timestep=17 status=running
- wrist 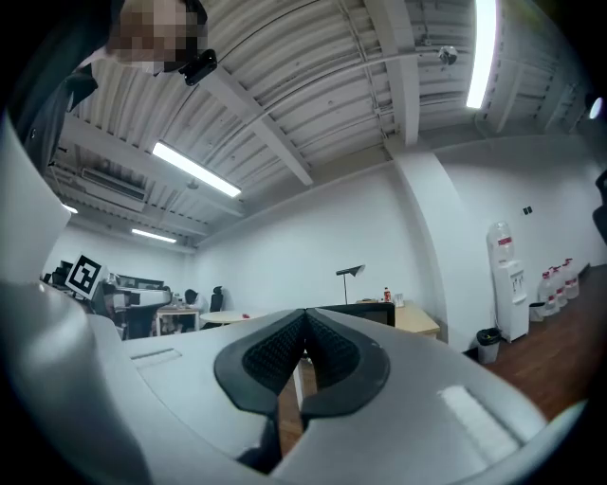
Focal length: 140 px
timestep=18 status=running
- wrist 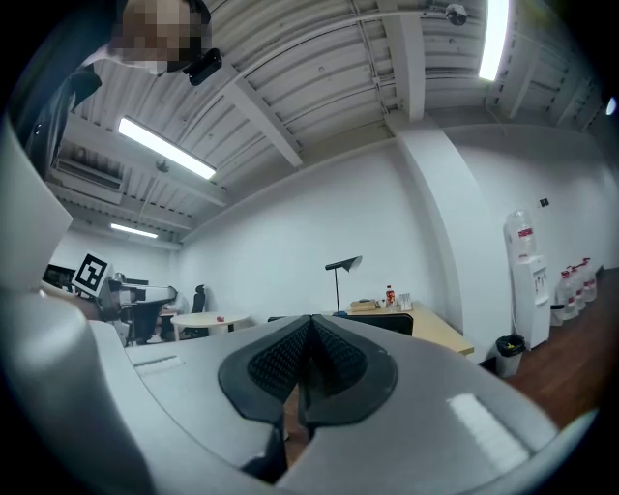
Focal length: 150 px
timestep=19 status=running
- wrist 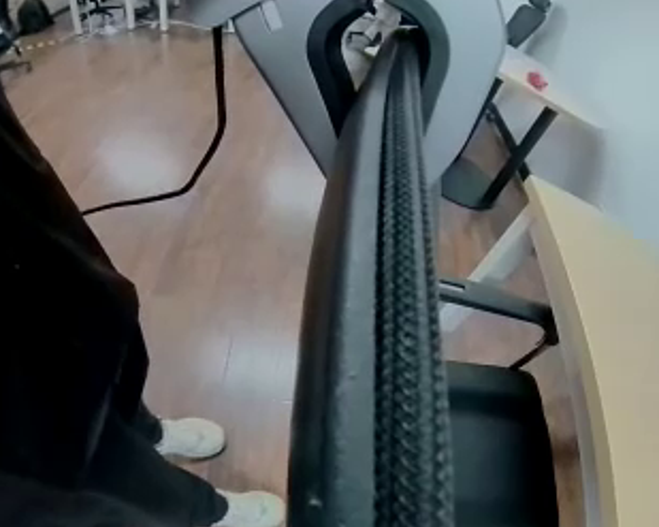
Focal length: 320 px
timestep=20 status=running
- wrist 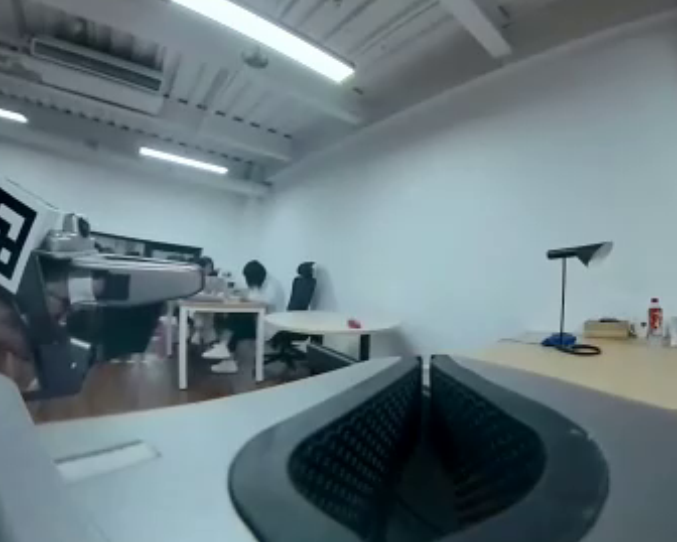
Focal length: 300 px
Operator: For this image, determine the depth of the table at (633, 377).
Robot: That's 2.2 feet.
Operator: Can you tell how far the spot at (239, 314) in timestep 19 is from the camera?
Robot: 3.7 feet.
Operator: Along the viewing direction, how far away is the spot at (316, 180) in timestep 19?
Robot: It's about 5.5 feet away.
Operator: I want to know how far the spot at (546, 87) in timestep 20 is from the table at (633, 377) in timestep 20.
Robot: approx 6.1 feet
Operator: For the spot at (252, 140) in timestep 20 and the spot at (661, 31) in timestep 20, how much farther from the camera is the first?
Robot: The spot at (252, 140) in timestep 20 sits 11.2 feet further back.
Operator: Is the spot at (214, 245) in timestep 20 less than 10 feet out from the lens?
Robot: No.
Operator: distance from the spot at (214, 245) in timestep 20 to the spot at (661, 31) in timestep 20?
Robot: 21.0 feet or so.
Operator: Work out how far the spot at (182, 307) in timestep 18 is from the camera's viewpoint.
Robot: Estimated at 6.4 feet.
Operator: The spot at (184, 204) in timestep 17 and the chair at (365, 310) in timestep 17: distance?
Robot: About 13.3 feet, straight-line.
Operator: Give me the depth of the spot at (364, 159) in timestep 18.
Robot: That's 5.6 feet.
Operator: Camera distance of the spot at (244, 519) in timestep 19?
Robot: Around 2.2 feet.
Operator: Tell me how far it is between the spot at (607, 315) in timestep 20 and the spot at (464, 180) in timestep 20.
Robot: Close to 4.5 feet.
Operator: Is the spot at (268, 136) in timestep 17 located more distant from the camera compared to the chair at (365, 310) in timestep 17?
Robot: Yes.
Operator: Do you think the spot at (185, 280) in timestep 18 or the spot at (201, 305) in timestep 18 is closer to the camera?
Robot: I'd say the spot at (201, 305) in timestep 18.
